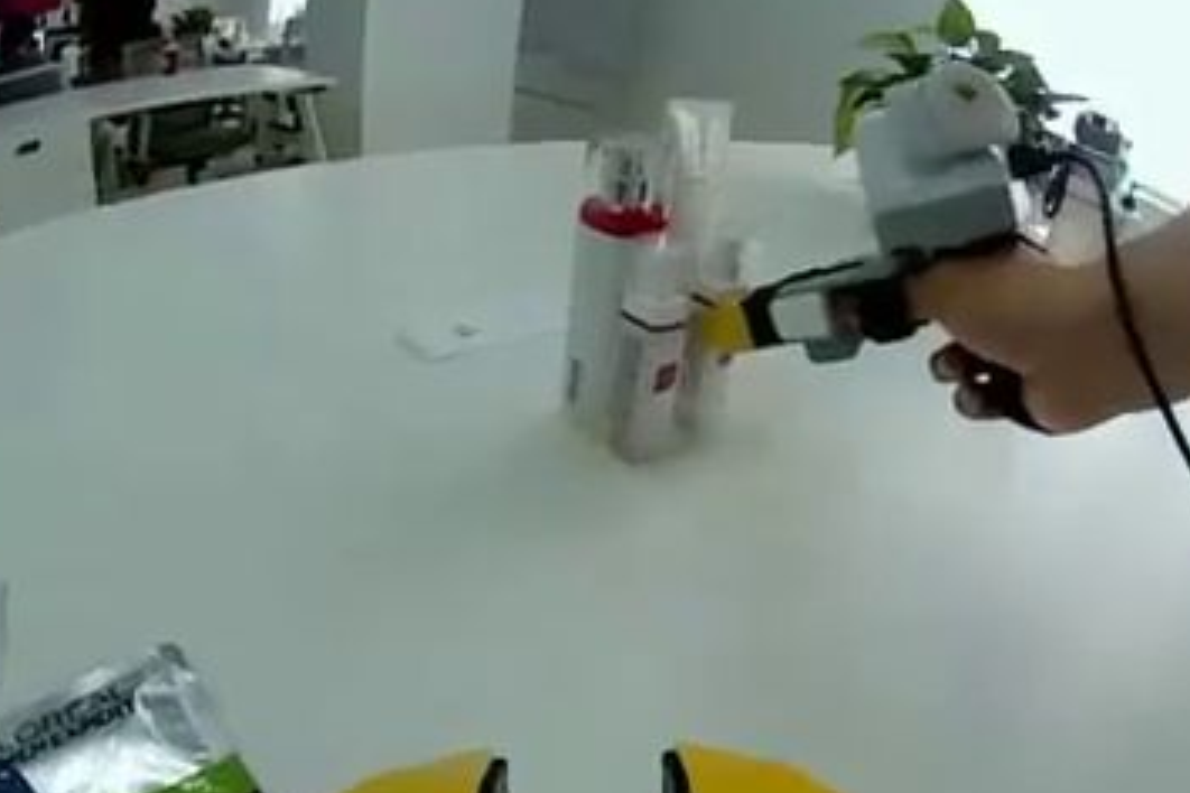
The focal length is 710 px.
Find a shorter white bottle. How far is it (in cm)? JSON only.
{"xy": [657, 304], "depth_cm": 34.0}
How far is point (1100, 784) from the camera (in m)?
0.217
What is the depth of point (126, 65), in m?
2.329
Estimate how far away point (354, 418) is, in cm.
39.3
